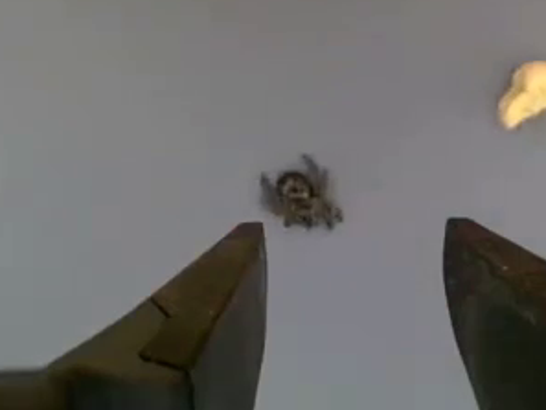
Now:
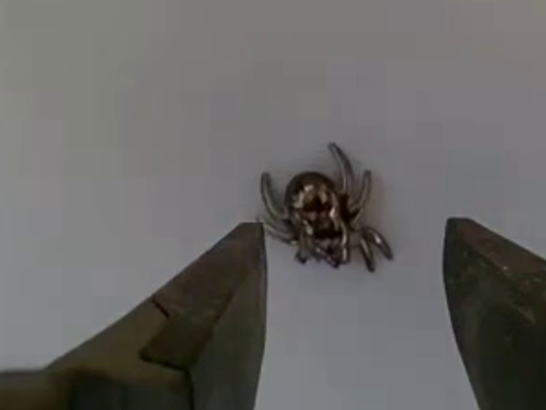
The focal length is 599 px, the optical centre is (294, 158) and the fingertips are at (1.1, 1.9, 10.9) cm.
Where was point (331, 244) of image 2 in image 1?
[305, 213]
